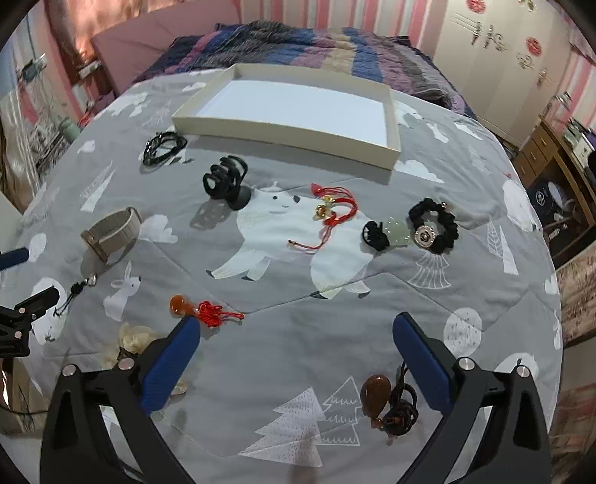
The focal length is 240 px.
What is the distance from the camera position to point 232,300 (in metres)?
0.20

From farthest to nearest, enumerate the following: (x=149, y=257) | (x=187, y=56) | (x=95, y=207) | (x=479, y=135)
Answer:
1. (x=187, y=56)
2. (x=479, y=135)
3. (x=95, y=207)
4. (x=149, y=257)

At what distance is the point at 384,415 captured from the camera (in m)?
0.15

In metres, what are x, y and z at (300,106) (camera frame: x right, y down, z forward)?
(0.004, -0.230, 0.356)

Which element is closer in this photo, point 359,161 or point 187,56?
point 359,161

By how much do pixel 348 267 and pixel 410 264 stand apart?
0.227 ft

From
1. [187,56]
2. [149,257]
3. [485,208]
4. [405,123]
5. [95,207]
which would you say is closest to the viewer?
[149,257]

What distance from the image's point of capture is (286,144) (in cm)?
29.6

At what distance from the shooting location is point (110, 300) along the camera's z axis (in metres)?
0.18

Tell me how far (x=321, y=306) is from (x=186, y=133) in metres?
0.31

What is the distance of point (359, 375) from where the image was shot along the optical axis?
0.564 feet

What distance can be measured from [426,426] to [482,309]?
0.14 metres

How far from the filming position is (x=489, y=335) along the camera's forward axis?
7.29 inches

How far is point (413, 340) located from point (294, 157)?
25.6 centimetres

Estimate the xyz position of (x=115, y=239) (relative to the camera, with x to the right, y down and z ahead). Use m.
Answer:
(-0.191, -0.003, 0.195)

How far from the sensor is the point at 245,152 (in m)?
0.29

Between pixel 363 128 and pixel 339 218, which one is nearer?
pixel 339 218

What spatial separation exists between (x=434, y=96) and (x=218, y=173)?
47.36 inches

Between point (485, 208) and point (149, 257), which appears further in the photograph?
point (485, 208)

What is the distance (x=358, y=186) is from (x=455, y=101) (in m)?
1.24

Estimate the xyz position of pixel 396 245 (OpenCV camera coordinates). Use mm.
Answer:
(104, 3, 234)

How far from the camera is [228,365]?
17.1 centimetres

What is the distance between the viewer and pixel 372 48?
4.357 ft
